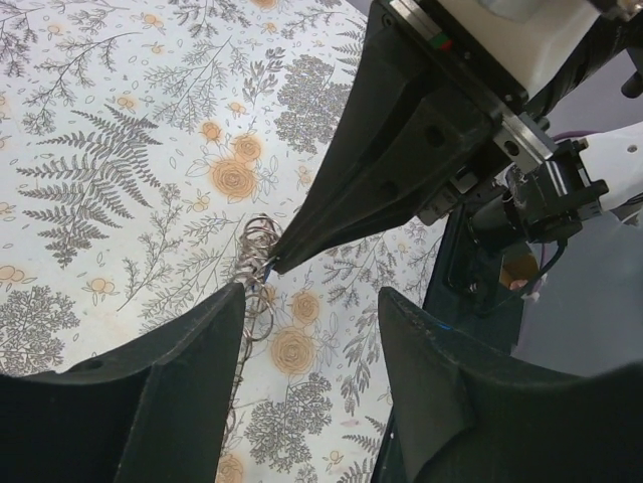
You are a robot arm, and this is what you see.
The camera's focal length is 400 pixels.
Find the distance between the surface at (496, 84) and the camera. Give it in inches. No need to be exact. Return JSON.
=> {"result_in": 5}
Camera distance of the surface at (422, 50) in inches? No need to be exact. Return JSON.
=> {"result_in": 5}
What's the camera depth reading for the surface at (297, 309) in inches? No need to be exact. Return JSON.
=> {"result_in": 14}
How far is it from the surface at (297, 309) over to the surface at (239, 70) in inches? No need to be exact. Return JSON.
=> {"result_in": 11}
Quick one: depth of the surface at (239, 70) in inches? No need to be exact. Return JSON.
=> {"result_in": 17}
